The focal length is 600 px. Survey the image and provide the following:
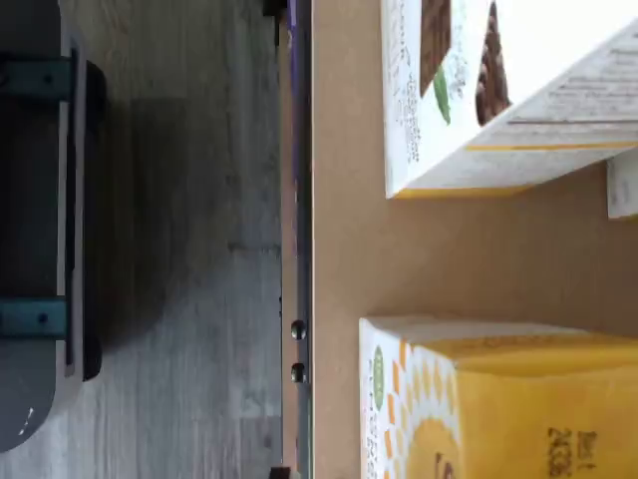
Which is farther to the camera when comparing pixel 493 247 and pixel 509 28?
pixel 493 247

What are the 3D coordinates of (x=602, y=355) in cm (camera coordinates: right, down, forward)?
(5.1, 2.0, 11.3)

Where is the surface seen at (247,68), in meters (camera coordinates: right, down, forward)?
(-0.130, -0.296, 0.983)

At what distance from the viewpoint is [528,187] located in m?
0.221

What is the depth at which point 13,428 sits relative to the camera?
0.602 m

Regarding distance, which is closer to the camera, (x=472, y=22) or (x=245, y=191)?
(x=472, y=22)

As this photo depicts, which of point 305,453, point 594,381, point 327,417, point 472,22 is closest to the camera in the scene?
point 594,381

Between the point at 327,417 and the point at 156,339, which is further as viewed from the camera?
the point at 156,339

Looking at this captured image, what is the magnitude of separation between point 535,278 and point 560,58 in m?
0.165

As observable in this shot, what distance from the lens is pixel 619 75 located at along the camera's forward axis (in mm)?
98

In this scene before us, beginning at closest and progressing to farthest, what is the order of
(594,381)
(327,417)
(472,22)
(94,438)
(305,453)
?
1. (594,381)
2. (472,22)
3. (327,417)
4. (305,453)
5. (94,438)

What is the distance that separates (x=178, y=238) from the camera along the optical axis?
3.135 ft

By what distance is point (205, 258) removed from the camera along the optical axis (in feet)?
3.139

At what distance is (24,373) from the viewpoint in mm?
606

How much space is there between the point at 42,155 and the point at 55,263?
0.114 m

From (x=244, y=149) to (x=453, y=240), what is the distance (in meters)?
0.768

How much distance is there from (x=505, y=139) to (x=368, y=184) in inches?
4.19

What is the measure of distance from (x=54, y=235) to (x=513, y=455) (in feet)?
1.997

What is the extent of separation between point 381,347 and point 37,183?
1.811 ft

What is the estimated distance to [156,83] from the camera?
969mm

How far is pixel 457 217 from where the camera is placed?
0.246 meters

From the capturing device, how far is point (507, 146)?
0.149m

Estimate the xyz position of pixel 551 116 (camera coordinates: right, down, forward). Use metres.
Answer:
(0.045, -0.027, 0.122)
